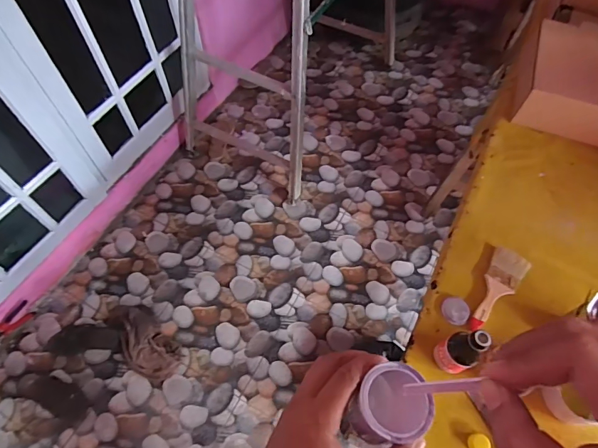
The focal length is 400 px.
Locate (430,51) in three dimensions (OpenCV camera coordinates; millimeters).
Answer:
(712, -936, 2174)

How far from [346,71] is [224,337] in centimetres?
144.6

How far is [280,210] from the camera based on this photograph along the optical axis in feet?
5.413

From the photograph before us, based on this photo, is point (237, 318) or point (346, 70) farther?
point (346, 70)

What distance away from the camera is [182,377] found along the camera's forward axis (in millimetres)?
1326

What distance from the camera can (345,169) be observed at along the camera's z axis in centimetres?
176.0

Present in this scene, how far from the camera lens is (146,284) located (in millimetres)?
1487

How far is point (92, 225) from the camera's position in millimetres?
1512

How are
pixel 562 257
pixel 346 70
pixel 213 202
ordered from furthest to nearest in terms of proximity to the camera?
pixel 346 70 > pixel 213 202 > pixel 562 257

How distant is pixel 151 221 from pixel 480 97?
1.658 meters

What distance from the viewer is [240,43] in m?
1.819

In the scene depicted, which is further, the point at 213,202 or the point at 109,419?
the point at 213,202

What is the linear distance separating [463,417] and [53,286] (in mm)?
1409

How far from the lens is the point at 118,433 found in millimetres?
1259

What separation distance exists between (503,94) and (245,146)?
3.116 ft

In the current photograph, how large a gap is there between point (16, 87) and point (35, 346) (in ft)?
2.859

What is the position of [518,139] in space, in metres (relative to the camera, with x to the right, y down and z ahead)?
(0.499, -0.193, 0.911)

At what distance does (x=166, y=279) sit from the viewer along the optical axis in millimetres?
1500

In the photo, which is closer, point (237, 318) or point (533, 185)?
point (533, 185)

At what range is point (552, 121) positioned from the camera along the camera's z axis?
0.896 m

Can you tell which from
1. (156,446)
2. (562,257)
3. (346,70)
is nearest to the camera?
(562,257)

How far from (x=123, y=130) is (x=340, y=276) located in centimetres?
97.0

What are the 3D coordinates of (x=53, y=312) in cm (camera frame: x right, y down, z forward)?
(-87.7, 31.6, 142.9)
